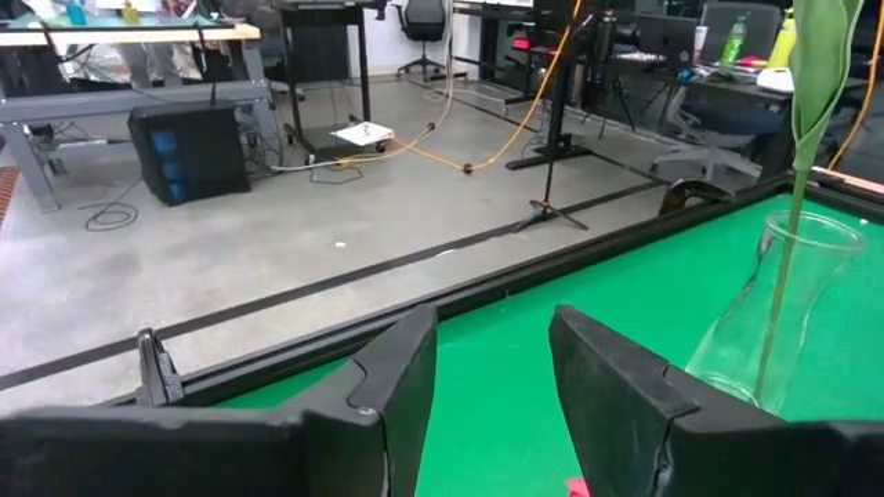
Question: Hit the stem at (803, 174) sideways toward the farthest side edge of the frame. Which way is that, left or right?
Answer: Left

Question: Would moving the gripper right in the camera's view bring it closer to the slim vase at (750, 373)?
Answer: Yes

Question: If the photo is cropped starting at the lower edge, would the slim vase at (750, 373) be removed before the stem at (803, 174)?
Answer: Yes

